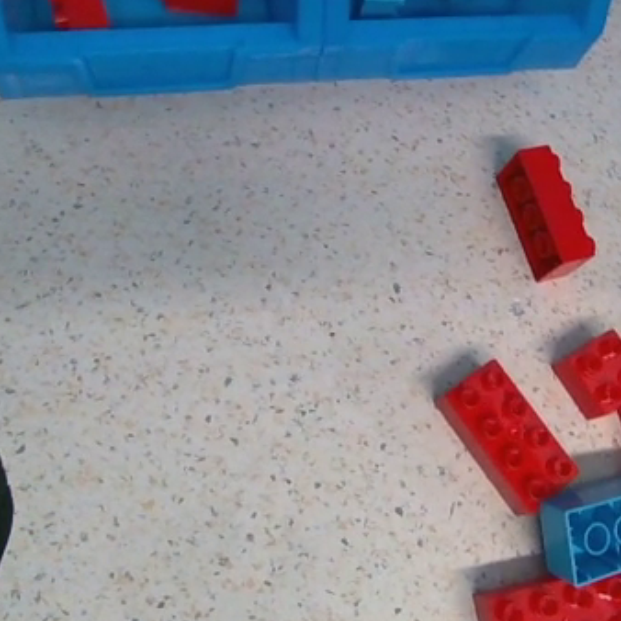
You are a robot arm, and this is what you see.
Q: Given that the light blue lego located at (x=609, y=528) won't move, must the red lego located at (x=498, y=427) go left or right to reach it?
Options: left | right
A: right
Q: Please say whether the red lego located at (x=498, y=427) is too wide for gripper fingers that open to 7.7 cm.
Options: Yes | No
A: No
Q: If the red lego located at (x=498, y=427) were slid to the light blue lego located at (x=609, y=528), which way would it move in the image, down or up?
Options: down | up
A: down
